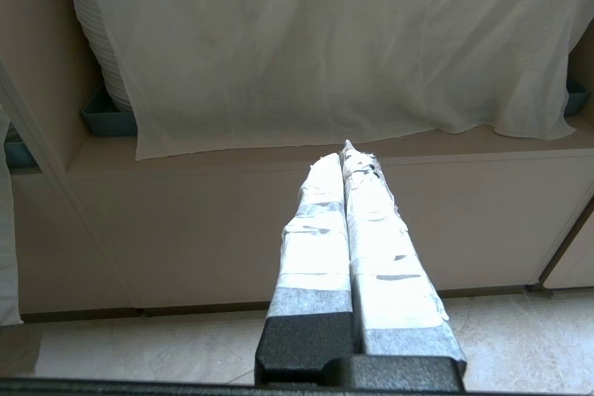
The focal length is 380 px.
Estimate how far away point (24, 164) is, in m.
0.523
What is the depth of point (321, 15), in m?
0.490
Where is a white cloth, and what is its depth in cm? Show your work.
Pixel: (286, 56)
Edges: (118, 63), (566, 63)
Size in the image = 566 − 118 = 448 px
Physical size ≈ 60.8 cm
Depth = focal length × physical size ÷ size in the image = 380 × 60.8 ÷ 448 = 51.6 cm
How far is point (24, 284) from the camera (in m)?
0.681
